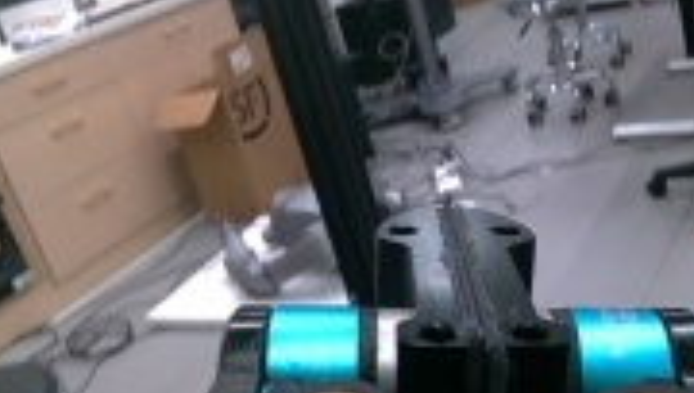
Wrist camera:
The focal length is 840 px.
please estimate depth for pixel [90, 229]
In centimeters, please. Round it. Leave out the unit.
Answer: 296
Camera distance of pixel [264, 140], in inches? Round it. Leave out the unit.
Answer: 122
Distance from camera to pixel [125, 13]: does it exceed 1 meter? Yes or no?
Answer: yes
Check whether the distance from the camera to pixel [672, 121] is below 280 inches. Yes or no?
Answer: yes
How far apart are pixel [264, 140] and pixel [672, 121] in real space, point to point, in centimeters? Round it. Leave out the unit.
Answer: 145
